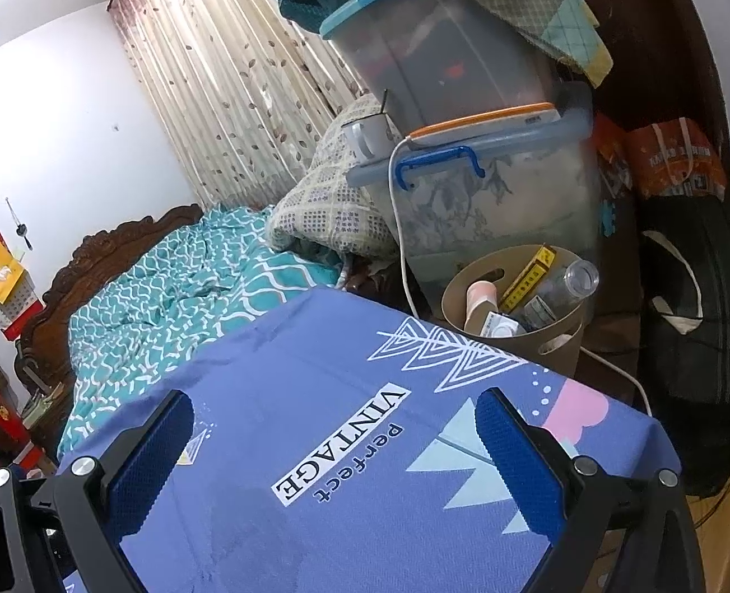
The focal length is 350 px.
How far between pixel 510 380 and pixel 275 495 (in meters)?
0.245

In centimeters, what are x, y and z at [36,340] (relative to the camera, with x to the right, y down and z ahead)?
(-201.2, 26.9, 139.9)

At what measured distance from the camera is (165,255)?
6.172ft

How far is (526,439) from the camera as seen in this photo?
8.1 cm

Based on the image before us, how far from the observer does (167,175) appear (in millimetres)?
2101

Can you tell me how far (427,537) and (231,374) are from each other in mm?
439

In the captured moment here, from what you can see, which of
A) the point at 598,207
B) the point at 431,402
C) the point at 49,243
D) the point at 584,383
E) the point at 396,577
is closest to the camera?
the point at 396,577

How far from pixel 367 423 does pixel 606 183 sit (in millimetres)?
1058

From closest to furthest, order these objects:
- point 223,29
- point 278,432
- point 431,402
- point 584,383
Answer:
point 431,402 → point 278,432 → point 584,383 → point 223,29

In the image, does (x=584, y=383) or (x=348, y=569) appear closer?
(x=348, y=569)

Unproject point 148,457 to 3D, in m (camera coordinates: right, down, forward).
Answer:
(-0.057, 0.044, 0.072)

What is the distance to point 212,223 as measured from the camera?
207.3 centimetres

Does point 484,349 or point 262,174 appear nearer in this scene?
point 484,349

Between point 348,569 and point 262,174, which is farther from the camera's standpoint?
point 262,174

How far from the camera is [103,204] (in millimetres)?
1775

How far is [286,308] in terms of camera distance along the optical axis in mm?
652

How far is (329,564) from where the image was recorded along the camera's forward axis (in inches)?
8.04

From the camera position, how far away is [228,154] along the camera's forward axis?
1.806m

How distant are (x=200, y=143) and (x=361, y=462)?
7.396 feet

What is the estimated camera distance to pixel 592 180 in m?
0.459

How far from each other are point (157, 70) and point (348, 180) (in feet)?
7.060

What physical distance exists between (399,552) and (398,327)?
30.0 centimetres

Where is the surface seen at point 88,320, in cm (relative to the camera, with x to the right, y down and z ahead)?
(-156.9, 13.3, 151.4)
